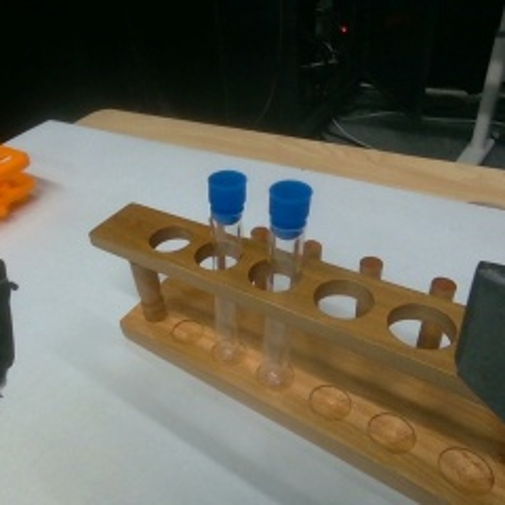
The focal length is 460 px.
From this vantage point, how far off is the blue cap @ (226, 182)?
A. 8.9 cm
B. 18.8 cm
B
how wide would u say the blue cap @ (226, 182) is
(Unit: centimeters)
1.5 cm.
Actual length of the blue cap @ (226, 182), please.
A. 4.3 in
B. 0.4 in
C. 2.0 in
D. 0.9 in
D
